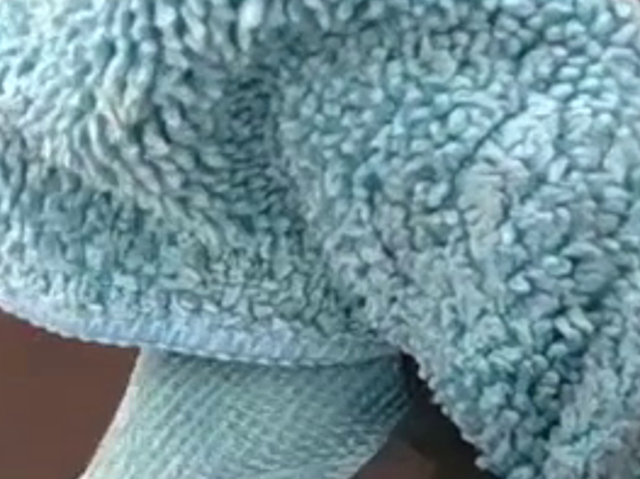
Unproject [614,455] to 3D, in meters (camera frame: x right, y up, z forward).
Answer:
(0.027, -0.020, 0.069)

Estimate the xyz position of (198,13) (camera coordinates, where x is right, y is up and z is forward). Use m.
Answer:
(-0.012, 0.022, 0.081)

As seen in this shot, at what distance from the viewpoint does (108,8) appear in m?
0.085

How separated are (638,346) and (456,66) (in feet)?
0.109

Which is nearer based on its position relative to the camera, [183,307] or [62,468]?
[183,307]

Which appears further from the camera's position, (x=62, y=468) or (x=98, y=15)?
(x=62, y=468)

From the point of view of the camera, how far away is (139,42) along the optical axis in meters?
0.083

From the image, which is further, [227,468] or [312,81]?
[227,468]

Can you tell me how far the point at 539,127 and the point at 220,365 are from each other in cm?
5.7

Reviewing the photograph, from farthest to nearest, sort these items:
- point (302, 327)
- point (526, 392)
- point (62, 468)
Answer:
point (62, 468) → point (302, 327) → point (526, 392)

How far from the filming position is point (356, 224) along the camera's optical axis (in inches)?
3.27

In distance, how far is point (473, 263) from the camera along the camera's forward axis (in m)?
0.076

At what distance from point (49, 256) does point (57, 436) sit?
10.3 cm

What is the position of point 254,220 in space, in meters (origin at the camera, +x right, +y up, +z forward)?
(-0.007, 0.002, 0.092)

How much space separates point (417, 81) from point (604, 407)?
0.121ft

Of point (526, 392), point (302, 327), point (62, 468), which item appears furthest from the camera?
point (62, 468)

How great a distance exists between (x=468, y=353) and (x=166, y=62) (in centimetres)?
4.2

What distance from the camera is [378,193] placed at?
0.267 ft

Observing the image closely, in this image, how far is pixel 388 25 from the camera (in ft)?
0.262

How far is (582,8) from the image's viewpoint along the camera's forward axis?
7.7cm

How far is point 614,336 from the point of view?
0.229 ft

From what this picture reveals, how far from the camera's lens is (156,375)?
11.6 cm
